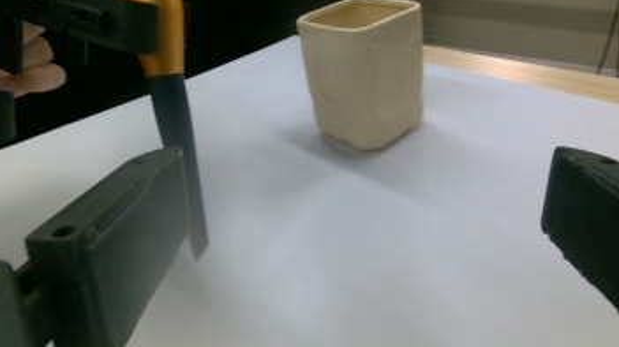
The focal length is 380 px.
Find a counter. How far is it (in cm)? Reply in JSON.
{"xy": [452, 259], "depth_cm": 22.2}
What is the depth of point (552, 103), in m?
0.35
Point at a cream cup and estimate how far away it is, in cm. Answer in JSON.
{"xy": [364, 71], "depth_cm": 28.2}
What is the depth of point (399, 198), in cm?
27.3
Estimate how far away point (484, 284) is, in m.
0.20
